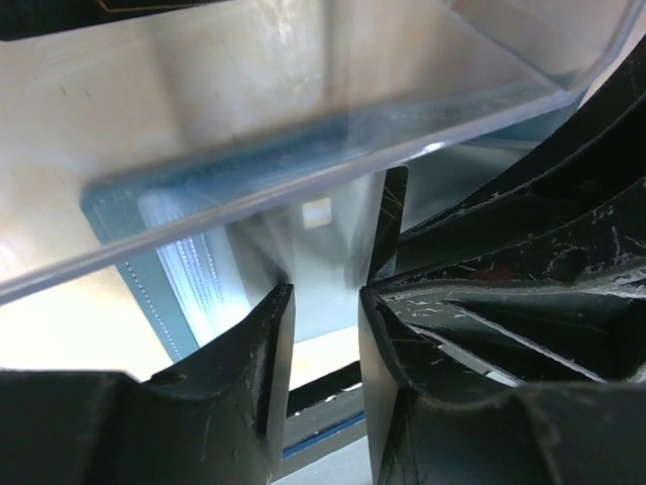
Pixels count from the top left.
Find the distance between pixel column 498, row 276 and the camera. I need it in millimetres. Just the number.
111
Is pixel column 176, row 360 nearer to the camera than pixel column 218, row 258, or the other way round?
pixel column 218, row 258
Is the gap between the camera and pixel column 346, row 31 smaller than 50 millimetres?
no
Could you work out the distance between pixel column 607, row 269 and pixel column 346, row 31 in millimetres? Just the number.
79
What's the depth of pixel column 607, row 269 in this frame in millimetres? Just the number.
86
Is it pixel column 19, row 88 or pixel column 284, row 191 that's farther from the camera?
pixel column 284, row 191
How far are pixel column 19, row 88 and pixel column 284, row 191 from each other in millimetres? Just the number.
65
